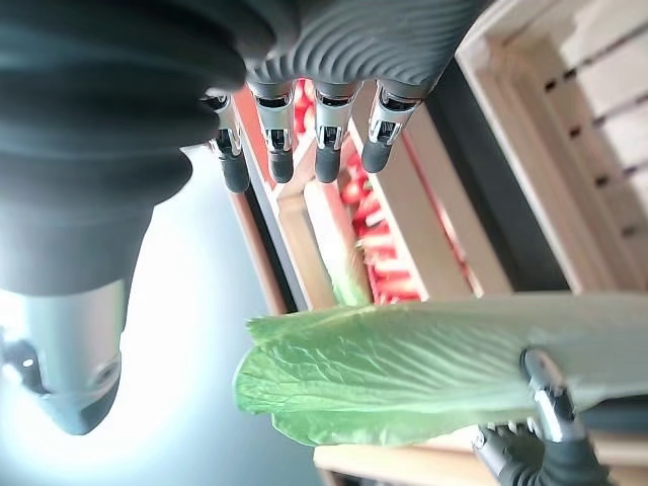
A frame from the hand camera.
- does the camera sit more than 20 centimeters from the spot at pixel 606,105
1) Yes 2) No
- 1)
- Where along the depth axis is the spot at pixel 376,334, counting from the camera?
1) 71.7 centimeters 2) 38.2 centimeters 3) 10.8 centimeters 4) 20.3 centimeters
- 4)
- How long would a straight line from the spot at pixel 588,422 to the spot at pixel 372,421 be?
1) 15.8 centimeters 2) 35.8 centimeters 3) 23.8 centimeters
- 2)
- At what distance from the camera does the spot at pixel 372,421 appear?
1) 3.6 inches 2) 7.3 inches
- 2)
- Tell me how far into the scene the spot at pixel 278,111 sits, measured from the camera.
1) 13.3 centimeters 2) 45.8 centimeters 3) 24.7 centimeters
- 1)
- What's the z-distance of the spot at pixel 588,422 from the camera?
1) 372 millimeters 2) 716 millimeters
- 1)
